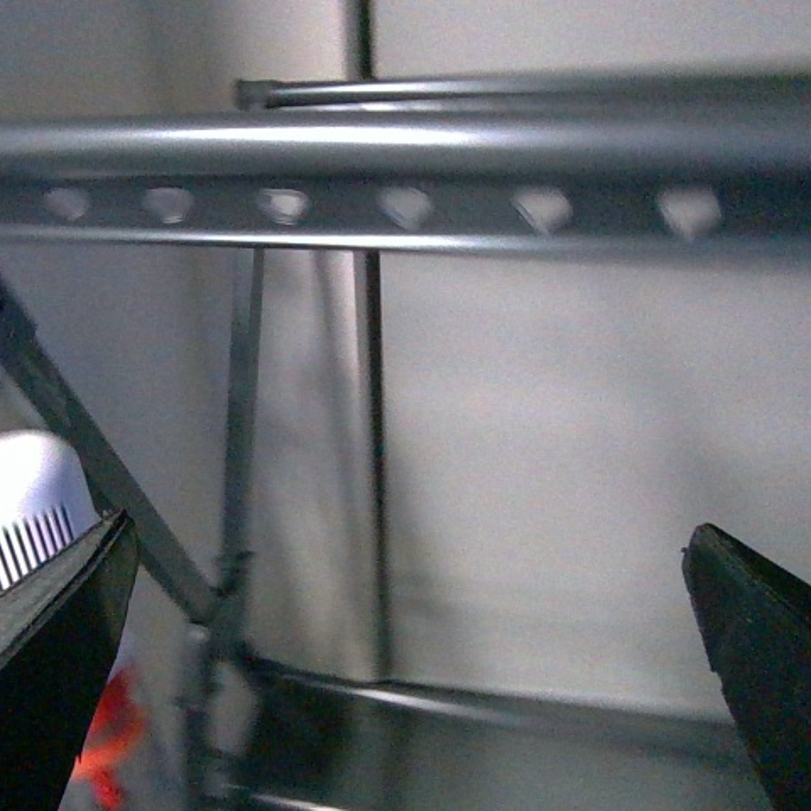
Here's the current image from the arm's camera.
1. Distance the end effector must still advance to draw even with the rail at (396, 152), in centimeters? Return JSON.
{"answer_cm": 19}
